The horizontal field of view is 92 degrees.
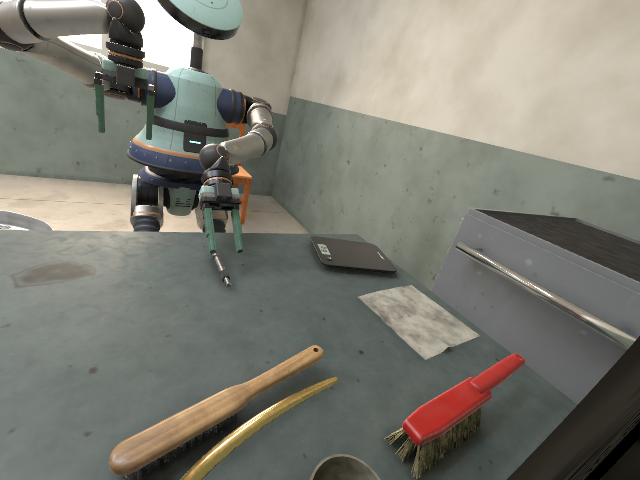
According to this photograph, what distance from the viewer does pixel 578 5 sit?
120.3 centimetres

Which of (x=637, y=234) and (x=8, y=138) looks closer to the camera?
(x=637, y=234)

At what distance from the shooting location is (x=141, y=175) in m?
1.23

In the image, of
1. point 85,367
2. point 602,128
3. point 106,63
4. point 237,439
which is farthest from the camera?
point 602,128

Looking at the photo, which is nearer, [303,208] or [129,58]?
[129,58]

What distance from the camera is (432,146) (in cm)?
177.8

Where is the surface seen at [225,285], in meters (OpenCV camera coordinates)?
(-0.187, 0.090, 0.609)

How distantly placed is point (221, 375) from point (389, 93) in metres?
2.12

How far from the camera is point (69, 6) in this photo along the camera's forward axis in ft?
1.97

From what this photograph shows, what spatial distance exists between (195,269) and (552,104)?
151.5 centimetres

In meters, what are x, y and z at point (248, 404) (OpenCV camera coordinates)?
(-0.091, 0.209, 0.391)

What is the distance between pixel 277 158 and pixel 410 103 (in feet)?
6.54

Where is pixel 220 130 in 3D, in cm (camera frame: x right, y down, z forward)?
(-35.9, -39.5, 110.7)

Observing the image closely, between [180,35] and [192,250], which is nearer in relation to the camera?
[192,250]

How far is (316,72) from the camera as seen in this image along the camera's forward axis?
2.88 metres

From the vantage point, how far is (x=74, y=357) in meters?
0.39

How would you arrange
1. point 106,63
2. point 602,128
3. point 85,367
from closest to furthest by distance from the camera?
1. point 85,367
2. point 106,63
3. point 602,128

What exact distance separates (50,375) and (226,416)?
8.65 inches

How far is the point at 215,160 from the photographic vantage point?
70.0cm

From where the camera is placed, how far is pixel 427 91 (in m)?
1.81

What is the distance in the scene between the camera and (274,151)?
3.55 meters

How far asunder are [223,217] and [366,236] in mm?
1196

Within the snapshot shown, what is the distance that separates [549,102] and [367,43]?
144.8 cm
